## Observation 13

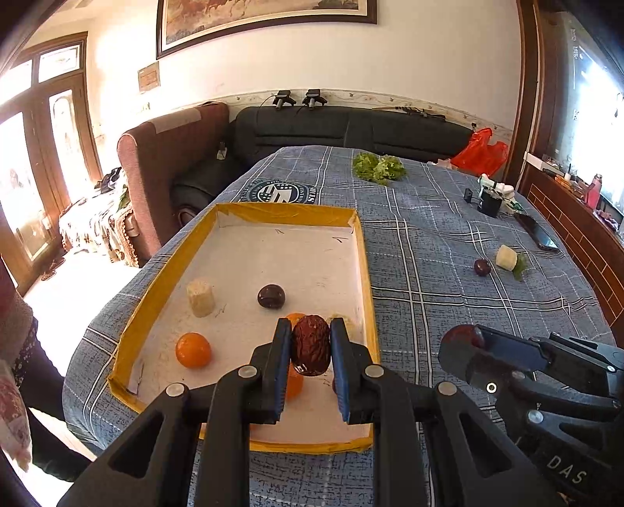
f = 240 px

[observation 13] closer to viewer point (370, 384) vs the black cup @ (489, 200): point (370, 384)
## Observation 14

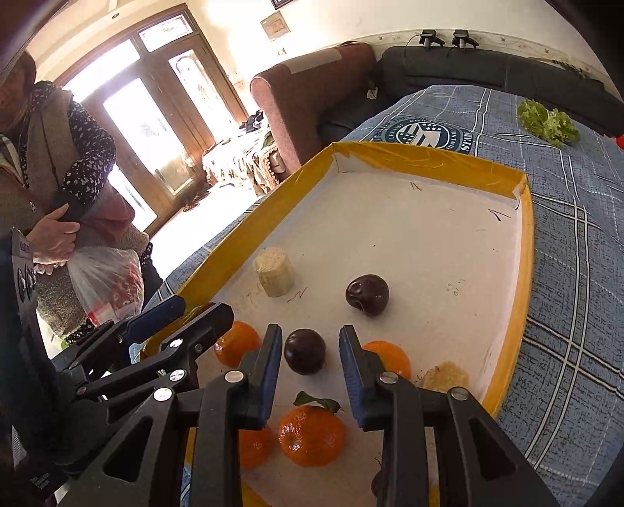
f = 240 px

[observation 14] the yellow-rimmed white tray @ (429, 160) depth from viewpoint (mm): 203
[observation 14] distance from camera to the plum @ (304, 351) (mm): 130
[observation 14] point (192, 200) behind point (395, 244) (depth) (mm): 2331
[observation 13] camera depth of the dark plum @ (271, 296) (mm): 243
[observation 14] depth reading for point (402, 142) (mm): 286
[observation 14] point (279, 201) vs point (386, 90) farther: point (386, 90)
